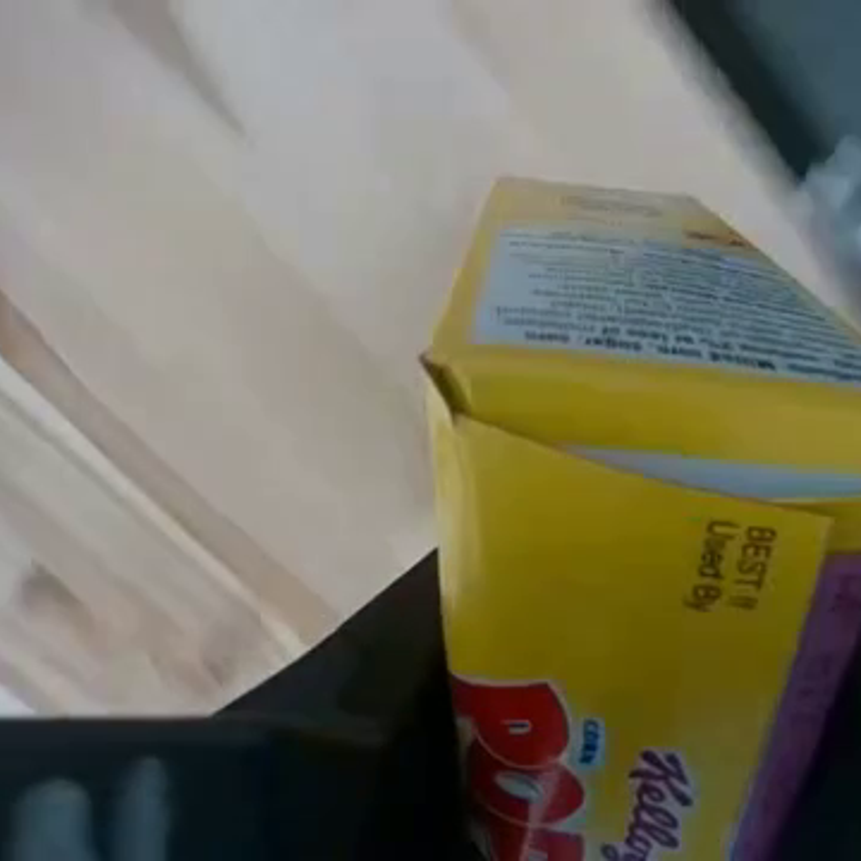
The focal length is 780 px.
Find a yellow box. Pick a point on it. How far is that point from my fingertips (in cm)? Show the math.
Where the fingertips would meet: pixel (605, 572), depth ≈ 11.0 cm
Yellow box: pixel (661, 551), depth ≈ 5.7 cm
Ahead = object depth − fingertip depth = 5.7 − 11.0 = -5.3 cm
Right of the fingertips ≈ -0.1 cm
Down from the fingertips ≈ -1.1 cm
Total distance = √(ahead² + right² + down²) = √((-5.3)² + (-0.1)² + (-1.1)²) = 5.4 cm
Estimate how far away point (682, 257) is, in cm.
9.3
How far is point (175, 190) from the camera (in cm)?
23.2
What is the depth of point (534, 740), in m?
0.065
